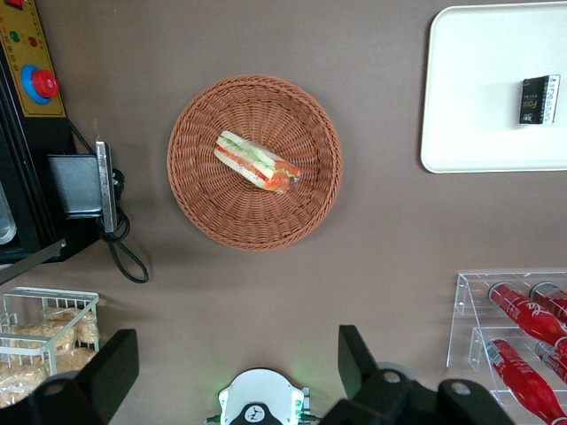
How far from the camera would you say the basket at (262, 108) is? Close to 586mm.
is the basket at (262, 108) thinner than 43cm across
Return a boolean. true
